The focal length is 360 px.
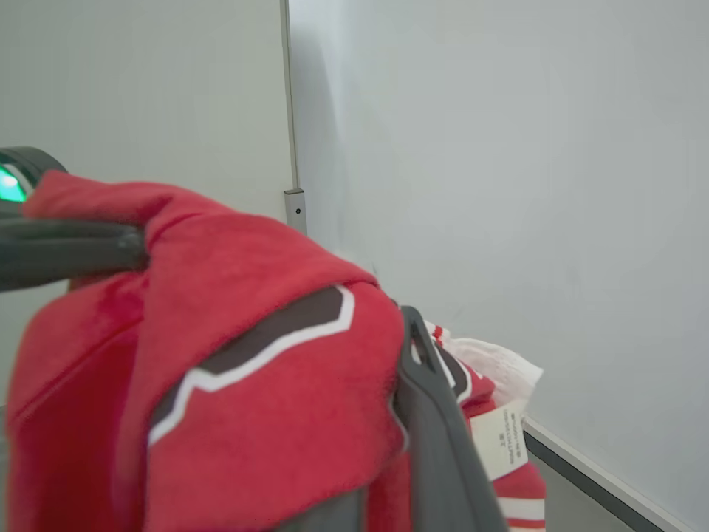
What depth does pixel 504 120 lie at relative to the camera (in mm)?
539

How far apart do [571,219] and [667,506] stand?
1.485 feet

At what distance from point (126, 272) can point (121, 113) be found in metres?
0.64

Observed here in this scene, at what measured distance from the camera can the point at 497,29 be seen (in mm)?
514

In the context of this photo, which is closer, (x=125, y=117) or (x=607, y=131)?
(x=607, y=131)

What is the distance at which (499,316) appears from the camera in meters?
0.64

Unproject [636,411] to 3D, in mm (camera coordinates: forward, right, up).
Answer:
(462, 408, -211)

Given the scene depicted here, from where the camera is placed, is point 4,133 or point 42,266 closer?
point 42,266

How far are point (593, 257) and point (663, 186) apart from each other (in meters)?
0.12

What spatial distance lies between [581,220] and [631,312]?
0.14 m

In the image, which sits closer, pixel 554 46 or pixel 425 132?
pixel 554 46

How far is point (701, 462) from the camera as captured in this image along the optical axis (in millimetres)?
398

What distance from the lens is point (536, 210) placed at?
0.53 meters

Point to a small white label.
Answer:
(504, 440)

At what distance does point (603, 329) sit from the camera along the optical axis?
0.48m

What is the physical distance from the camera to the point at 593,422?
52.4cm

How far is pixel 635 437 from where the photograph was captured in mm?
470

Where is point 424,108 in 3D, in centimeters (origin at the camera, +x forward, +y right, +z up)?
(66.1, 12.6, 28.2)
